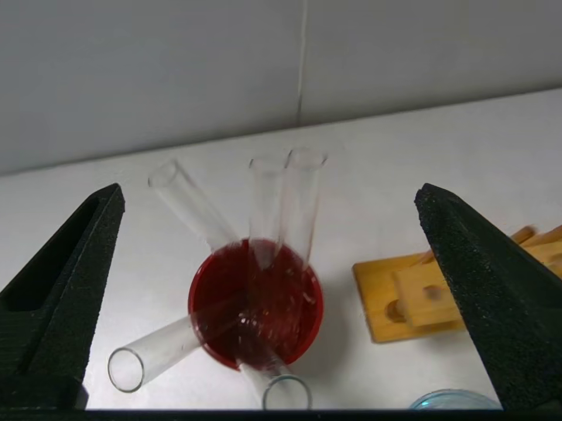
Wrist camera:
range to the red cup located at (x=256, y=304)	25.8 cm.
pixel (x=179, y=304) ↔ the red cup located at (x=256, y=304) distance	9.6 cm.
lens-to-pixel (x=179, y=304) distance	32.0 cm.
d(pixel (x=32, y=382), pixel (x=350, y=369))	27.7 cm.
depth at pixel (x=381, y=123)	40.7 cm.
